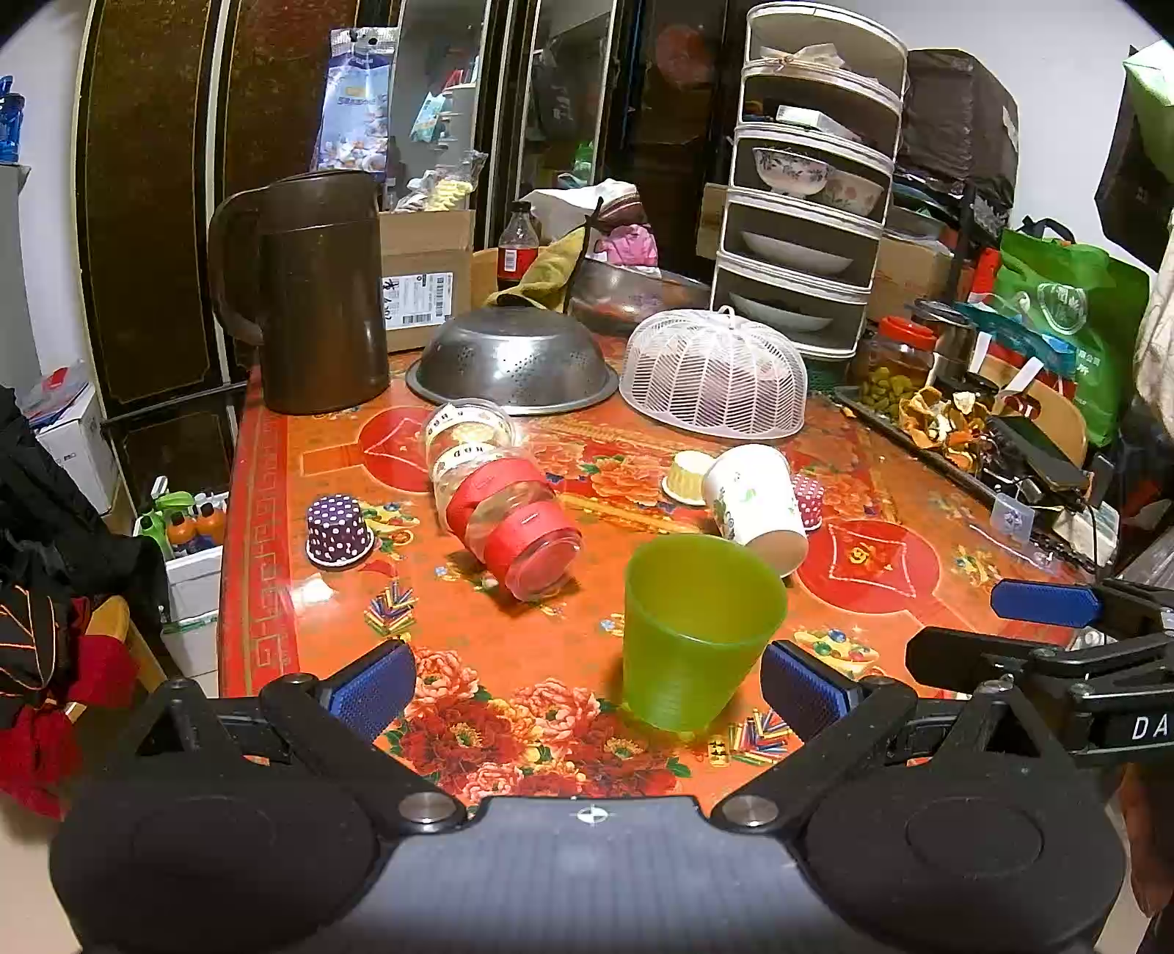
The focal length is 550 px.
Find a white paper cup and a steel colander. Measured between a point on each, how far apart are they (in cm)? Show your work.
White paper cup: pixel (748, 492), depth ~ 36.2 cm
Steel colander: pixel (523, 359), depth ~ 56.3 cm
Offset in the image plane ~ 23.3 cm
Depth offset = 56.3 - 36.2 = 20.1 cm
Distance = sqrt(offset in the image plane**2 + depth offset**2) = sqrt(23.3**2 + 20.1**2) = 30.8 cm
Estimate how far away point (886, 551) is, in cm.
42.2
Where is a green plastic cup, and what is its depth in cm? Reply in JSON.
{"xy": [703, 604], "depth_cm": 27.4}
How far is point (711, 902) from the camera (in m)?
0.044
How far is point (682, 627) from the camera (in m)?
0.281
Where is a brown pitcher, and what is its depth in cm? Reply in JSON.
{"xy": [307, 233], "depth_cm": 43.9}
